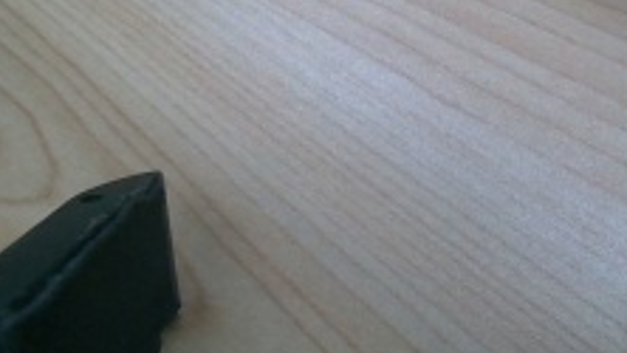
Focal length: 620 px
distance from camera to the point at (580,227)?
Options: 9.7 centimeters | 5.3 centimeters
9.7 centimeters
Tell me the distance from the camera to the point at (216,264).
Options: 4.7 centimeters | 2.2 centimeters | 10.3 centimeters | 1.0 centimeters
10.3 centimeters
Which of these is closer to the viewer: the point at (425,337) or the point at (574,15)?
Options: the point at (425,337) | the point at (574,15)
the point at (425,337)
